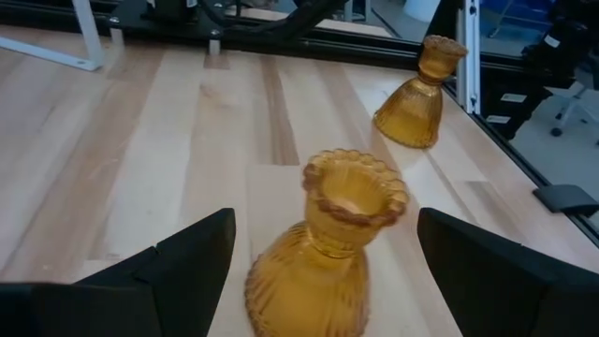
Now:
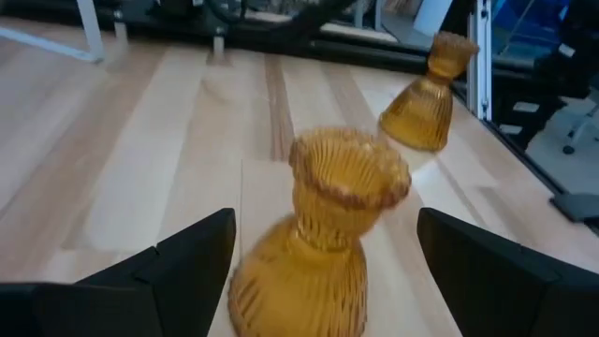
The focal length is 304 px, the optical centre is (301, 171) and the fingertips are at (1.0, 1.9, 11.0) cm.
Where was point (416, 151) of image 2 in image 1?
[409, 149]
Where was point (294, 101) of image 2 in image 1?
[291, 102]
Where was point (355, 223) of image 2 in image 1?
[360, 236]
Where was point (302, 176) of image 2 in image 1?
[319, 199]
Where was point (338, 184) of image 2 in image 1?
[344, 201]
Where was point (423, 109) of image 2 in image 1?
[415, 109]
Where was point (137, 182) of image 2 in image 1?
[150, 189]
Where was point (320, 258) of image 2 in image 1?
[330, 263]
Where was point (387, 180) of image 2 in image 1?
[389, 198]
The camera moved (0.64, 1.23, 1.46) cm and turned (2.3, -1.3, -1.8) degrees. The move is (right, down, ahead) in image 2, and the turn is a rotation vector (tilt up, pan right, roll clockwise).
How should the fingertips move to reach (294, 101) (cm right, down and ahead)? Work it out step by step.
Match in image 1: (291, 102)
Lens distortion: small
Corrected for the turn = (291, 102) rotated by (-2.3, 1.3, 1.8) degrees = (300, 115)
Shift in y = 115 − 101 = 14 px
Pixels from centre = 115 − 171 = -56 px
Depth = (focal length × move down − pixels from centre × move ahead) / shift = (304 × 1.23 − (-56) × 1.46) / 14 = (373.92 − (-81.76)) / 14 = 455.68 / 14 = 32.5 cm
Right of the camera = (x − centre x) × depth / focal length = (294 − 301) × 32.5 / 304 = -0.7 cm
Down from the camera = (y − centre y) × depth / focal length = (101 − 171) × 32.5 / 304 = -7.5 cm
From the fingertips = (right, down, depth) − fingertips = (-0.7, -7.5, 32.5) − (1.0, 1.9, 11.0) = (-1.7, -9.4, 21.5) cm
Between the fingers? no
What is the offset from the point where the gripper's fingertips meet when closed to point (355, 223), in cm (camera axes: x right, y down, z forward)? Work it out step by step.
Match in image 1: (360, 236)
Lens distortion: small
Corrected for the turn = (360, 236) rotated by (-2.3, 1.3, 1.8) degrees = (365, 251)
Shift in y = 251 − 223 = 28 px
Pixels from centre = 251 − 171 = 80 px
Depth = (focal length × move down − pixels from centre × move ahead) / shift = (304 × 1.23 − 80 × 1.46) / 28 = (373.92 − 116.8) / 28 = 257.12 / 28 = 9.2 cm
Right of the camera = (x − centre x) × depth / focal length = (355 − 301) × 9.2 / 304 = 1.6 cm
Down from the camera = (y − centre y) × depth / focal length = (223 − 171) × 9.2 / 304 = 1.6 cm
From the fingertips = (right, down, depth) − fingertips = (1.6, 1.6, 9.2) − (1.0, 1.9, 11.0) = (0.6, -0.3, -1.8) cm
Between the fingers? yes
